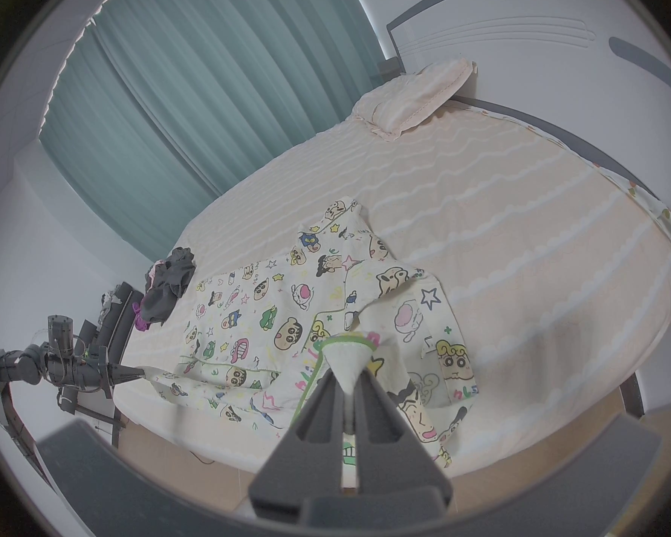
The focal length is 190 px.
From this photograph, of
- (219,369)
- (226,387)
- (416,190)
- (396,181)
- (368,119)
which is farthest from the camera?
(368,119)

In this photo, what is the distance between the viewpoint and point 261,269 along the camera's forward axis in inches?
16.66

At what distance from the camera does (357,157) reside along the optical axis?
0.56 metres

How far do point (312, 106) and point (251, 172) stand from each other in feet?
2.38

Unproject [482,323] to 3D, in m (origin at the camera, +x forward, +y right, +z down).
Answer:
(0.178, 0.161, 0.062)

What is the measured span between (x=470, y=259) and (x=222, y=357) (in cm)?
43.6

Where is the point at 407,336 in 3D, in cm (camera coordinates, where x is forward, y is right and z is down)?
(21.1, 8.2, 7.9)

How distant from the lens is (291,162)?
901 mm

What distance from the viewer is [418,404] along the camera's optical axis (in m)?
0.11

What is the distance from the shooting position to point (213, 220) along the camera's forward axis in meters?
0.98

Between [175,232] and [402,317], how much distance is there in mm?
2424

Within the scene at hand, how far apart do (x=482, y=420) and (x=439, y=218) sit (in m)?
0.27

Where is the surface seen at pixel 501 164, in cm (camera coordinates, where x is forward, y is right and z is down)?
(27.9, 32.7, -20.6)

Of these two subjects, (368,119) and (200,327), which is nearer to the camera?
(200,327)

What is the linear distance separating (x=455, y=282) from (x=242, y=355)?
0.35m

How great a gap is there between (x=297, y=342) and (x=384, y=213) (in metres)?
0.27

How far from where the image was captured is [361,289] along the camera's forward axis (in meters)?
0.24

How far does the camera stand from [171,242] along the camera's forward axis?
6.037ft

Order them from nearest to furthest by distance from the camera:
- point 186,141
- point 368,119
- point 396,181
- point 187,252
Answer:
point 396,181 < point 368,119 < point 187,252 < point 186,141

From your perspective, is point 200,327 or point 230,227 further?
point 230,227

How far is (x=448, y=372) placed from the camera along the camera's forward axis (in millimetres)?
165

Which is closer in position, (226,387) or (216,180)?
(226,387)

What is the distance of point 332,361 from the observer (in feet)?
0.27
